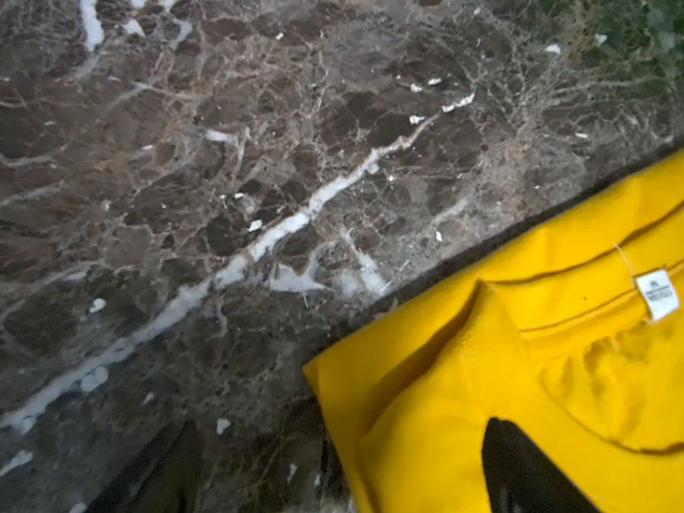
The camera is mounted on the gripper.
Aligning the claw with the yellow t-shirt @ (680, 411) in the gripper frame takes 13 cm right and 4 cm down.
